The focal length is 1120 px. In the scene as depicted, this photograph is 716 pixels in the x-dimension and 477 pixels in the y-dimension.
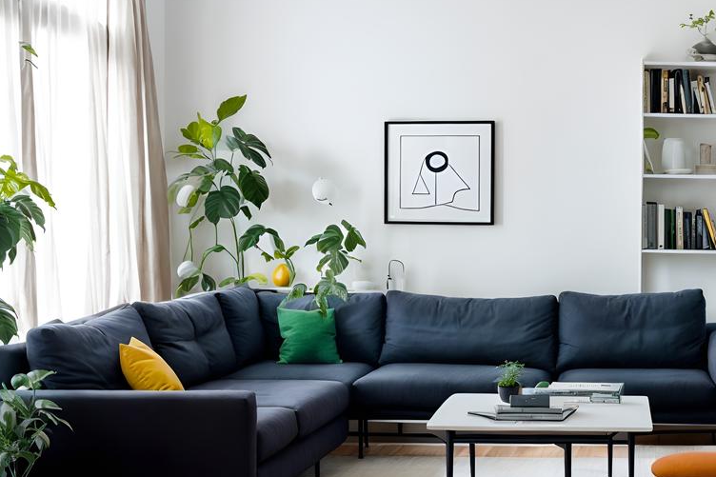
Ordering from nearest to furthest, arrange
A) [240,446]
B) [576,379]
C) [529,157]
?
[240,446], [576,379], [529,157]

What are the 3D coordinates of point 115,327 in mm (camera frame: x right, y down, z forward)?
(-1059, 393, 5123)

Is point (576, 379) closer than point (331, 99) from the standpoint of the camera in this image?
Yes

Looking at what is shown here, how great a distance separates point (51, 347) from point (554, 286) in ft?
11.2

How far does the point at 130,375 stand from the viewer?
4911 millimetres

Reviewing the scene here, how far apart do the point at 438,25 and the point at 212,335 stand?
98.2 inches

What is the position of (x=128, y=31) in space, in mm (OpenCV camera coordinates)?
(-1345, -1223, 6786)

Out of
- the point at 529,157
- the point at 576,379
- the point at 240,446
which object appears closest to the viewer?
the point at 240,446

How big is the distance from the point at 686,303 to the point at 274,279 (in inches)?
99.1

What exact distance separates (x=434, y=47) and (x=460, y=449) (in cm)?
254

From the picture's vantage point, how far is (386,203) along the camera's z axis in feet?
23.5

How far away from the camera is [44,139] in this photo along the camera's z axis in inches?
236

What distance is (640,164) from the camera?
6.83m

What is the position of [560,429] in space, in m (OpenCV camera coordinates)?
(0.82, 0.77, 4.48)

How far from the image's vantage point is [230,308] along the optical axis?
642cm

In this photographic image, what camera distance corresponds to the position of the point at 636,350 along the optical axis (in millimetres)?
6335

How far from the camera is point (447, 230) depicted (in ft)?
23.3

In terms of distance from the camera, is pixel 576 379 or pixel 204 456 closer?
pixel 204 456

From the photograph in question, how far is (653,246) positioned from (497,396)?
2.03 metres

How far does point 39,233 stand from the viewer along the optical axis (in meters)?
5.99

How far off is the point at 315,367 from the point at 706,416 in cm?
215

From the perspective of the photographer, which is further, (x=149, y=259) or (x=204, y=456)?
(x=149, y=259)

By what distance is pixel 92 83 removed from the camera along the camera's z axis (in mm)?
6493
